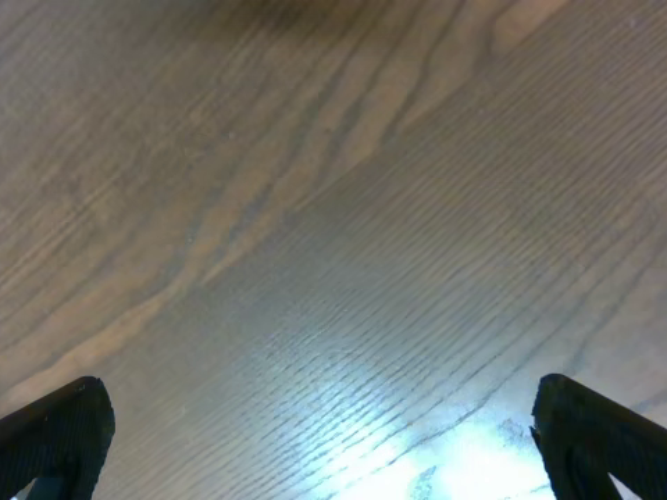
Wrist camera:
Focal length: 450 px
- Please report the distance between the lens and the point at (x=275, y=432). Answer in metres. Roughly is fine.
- Close to 0.29m.
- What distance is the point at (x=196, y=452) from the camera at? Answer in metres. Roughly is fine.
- Close to 0.30m.
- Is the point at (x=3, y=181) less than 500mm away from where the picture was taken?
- Yes.
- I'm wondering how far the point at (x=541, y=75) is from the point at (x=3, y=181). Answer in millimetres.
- Roughly 336mm in a straight line.
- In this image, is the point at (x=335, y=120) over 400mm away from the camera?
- No.
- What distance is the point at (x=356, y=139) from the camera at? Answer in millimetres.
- Depth: 267mm.
